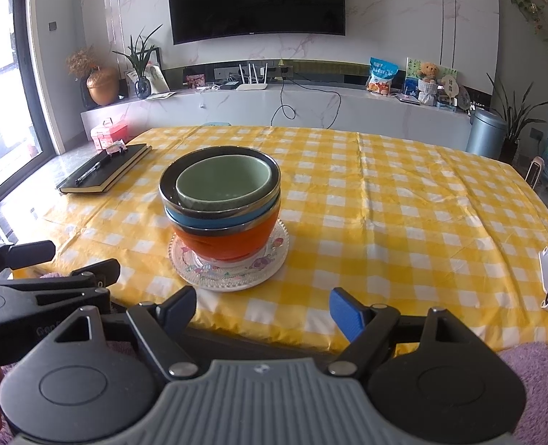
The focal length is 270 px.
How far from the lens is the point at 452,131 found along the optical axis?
55.04 inches

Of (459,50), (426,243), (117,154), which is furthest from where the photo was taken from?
(459,50)

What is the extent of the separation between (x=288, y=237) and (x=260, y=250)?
4.6 cm

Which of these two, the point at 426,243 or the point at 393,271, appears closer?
the point at 393,271

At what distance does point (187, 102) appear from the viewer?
1661 mm

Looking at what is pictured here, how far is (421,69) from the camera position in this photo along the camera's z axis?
1.367 metres

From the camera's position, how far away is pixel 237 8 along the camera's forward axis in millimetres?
1330

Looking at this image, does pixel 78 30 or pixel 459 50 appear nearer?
pixel 459 50

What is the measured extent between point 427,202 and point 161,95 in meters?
1.905

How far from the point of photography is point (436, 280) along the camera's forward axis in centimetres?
28.2

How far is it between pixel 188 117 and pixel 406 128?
4.751ft

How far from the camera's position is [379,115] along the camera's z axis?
1.473m

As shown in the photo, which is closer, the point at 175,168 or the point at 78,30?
the point at 175,168

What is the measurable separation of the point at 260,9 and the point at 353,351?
73.45 inches

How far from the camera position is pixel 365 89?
1.593 metres

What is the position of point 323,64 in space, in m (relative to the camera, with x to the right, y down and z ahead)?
(0.339, -1.063, 1.584)

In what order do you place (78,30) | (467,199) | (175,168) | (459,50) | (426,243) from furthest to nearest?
(78,30) > (459,50) > (467,199) > (426,243) > (175,168)

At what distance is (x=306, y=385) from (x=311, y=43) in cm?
189.8

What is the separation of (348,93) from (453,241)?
1.418 meters

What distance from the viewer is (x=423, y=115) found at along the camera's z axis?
139.6cm

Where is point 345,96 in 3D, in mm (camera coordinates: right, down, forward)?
(430, -750, 1451)

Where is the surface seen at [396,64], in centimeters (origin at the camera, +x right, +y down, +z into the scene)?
(81.7, -104.2, 144.0)

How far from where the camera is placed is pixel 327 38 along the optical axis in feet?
4.721
